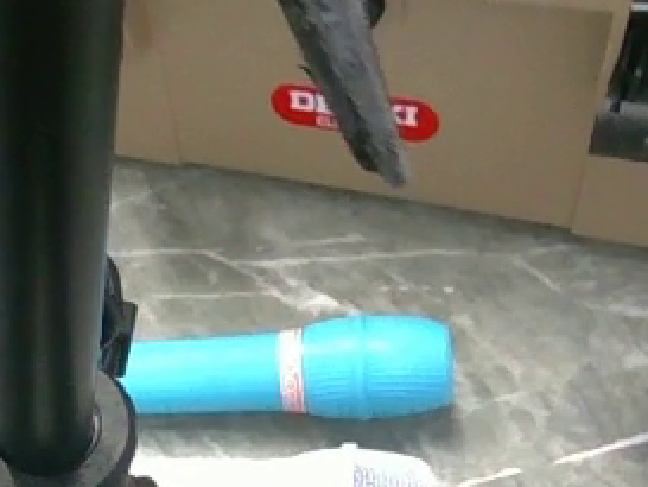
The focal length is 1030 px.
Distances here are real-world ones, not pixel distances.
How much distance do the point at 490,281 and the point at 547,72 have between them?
11.2cm

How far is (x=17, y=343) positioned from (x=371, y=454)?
1.093 feet

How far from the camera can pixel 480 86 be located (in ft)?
1.532

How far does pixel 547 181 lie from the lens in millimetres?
502

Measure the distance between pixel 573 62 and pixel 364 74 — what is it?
13.12 inches

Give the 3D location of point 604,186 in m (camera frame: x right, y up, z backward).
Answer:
(0.118, 0.023, -0.492)

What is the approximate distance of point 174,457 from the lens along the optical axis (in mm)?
456

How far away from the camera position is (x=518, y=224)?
1.775ft

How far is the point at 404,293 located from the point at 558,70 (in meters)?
0.127

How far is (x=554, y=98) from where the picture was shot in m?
0.458

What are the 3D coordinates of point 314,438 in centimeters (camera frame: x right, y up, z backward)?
(-0.5, -8.6, -46.1)

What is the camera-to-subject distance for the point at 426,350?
0.443m

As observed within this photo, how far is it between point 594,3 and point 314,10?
0.300 meters

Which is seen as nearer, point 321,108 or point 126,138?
point 321,108

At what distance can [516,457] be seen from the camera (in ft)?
1.489

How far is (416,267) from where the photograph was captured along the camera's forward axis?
527mm

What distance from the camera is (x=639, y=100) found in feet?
1.332

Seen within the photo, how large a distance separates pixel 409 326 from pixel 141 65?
183 mm

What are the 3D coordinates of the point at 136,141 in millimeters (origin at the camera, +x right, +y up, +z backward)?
(-101, 55, -557)
